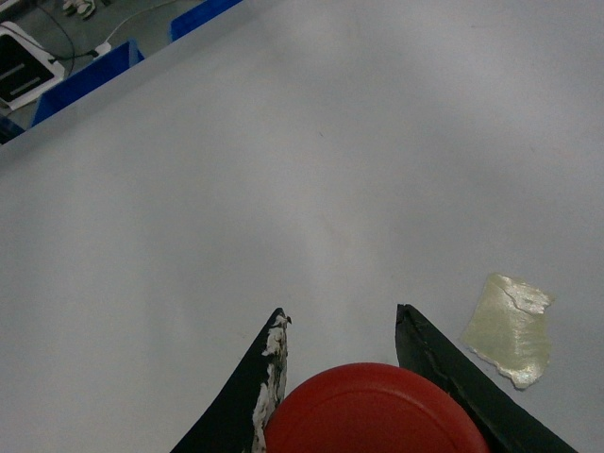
What's the camera's distance to the pale scrap at (510, 327)? [cm] Digits only. -> 12.7
Please tell me the depth of the red button at (377, 410) as seen from the camera. [cm] Digits only. -> 6.2
need distance the red button at (377, 410) to the pale scrap at (510, 327)
[cm] Digits only. -> 8.6
how far is it pixel (25, 208) to pixel (94, 305)
[cm] Digits only. -> 12.0
How far is pixel (559, 52) from where the picture was taken? [cm] Digits only. -> 17.6
Give the depth of pixel (217, 322) relative to the camera. [cm] Digits only. -> 16.4
